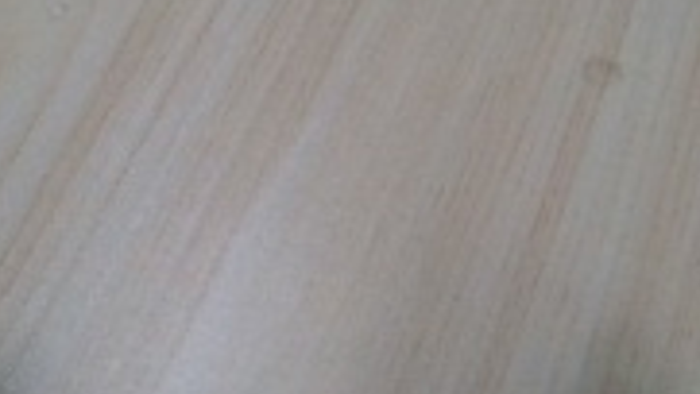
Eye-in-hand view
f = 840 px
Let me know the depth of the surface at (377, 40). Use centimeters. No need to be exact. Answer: 14 cm
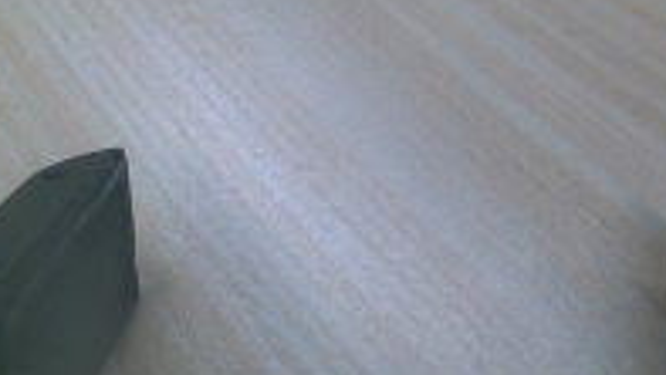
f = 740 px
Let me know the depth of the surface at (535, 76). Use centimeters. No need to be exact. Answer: 12 cm
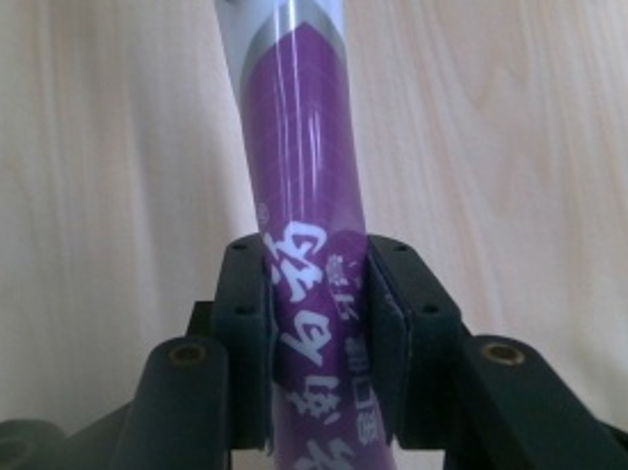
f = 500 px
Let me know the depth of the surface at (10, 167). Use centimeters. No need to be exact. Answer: 15 cm
